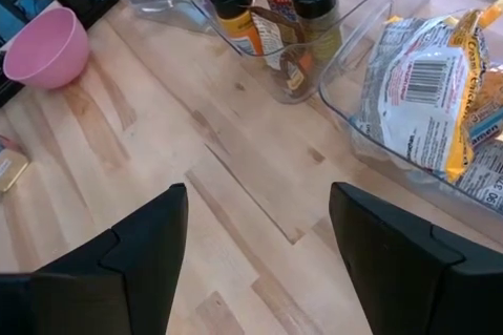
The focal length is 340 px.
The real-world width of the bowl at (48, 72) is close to 14.4 centimeters.
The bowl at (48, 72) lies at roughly 52.7 centimeters from the camera.
